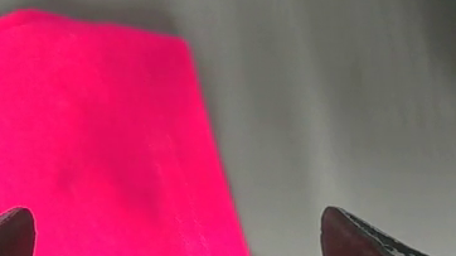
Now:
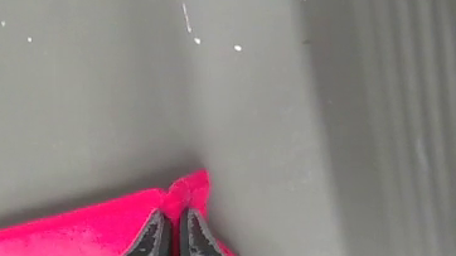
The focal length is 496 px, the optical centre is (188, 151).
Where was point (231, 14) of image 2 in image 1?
out of view
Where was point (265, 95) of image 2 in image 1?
out of view
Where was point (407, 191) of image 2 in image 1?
out of view
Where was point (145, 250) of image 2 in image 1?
on the gripper
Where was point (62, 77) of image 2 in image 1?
out of view
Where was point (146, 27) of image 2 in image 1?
out of view
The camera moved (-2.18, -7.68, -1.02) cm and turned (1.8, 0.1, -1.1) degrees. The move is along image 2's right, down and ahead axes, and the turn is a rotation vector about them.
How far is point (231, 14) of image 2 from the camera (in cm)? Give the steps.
Same point in image 1: out of view, so can't triangulate
Estimated depth ~ 14.3 cm
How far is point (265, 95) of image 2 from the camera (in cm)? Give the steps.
Same point in image 1: out of view, so can't triangulate
Estimated depth ~ 15.0 cm
